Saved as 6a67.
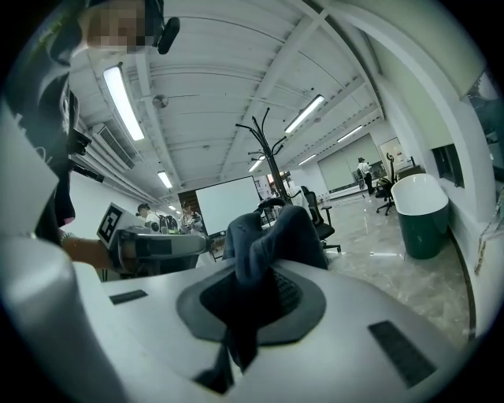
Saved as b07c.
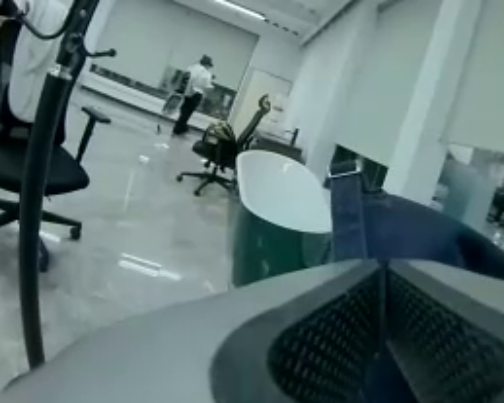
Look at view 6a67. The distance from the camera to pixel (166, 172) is 319 cm.
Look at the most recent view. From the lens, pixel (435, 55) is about 123 cm away.
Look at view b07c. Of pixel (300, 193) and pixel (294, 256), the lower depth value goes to pixel (294, 256).
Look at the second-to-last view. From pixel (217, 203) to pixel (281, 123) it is 260 cm.
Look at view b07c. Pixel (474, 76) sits 107 cm from the camera.
